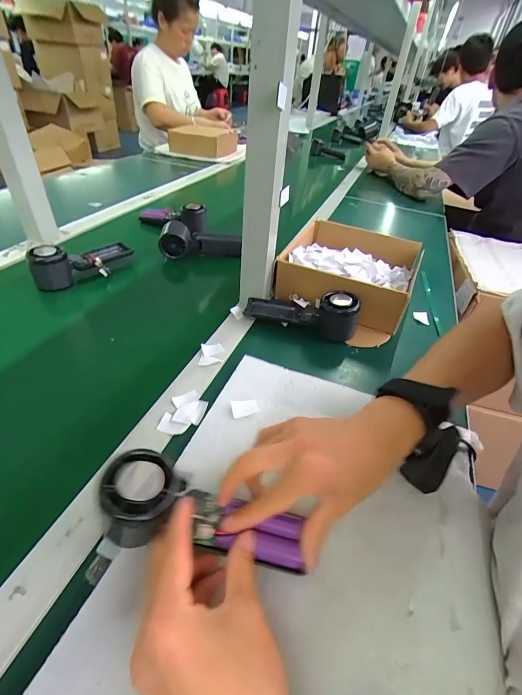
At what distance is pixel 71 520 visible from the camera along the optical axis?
0.928 feet

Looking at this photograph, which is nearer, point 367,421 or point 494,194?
point 367,421

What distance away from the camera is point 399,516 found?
29.1 centimetres

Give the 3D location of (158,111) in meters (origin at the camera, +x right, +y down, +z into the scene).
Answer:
(-0.449, -1.034, 1.497)

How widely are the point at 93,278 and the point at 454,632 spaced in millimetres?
628

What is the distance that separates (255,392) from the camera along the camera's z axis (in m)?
0.394

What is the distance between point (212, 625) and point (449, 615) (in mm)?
172

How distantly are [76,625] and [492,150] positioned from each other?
1331 millimetres

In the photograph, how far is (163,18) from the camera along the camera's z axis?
1.396 m

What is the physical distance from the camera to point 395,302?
475 millimetres

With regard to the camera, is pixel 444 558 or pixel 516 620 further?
pixel 444 558

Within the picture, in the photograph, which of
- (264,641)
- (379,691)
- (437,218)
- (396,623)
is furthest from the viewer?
(437,218)

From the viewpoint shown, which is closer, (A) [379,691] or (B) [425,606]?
(A) [379,691]

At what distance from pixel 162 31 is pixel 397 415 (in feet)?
6.398

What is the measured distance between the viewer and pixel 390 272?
1.942 ft

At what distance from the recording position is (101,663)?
0.707 feet

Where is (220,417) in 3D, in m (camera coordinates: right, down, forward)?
(-0.043, 0.074, 0.363)

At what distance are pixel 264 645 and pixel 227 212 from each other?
1.293m

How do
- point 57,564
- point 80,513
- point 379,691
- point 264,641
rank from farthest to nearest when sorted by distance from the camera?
point 80,513 → point 57,564 → point 379,691 → point 264,641

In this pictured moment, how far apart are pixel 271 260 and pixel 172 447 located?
0.310 metres

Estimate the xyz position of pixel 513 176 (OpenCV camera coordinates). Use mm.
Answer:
(765, -520, 1037)

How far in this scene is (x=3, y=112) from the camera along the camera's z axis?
515 millimetres

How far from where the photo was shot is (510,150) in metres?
0.970
